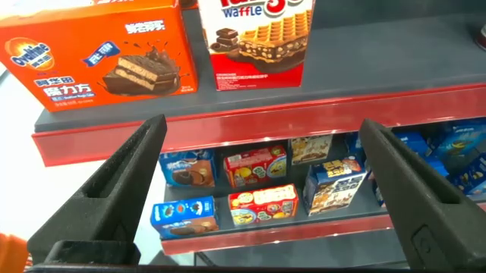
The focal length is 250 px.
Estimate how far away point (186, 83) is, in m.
0.250
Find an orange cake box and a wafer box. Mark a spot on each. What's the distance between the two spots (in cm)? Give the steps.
Orange cake box: at (95, 54), depth ≈ 21.5 cm
Wafer box: at (255, 29), depth ≈ 21.0 cm
Difference in the image plane ≈ 13.8 cm
Depth difference = 21.5 − 21.0 = 0.5 cm
Straight-line distance = √(difference in the image plane² + depth difference²) = √(13.8² + 0.5²) = 13.8 cm
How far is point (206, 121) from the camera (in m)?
0.245
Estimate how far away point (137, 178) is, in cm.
9.6
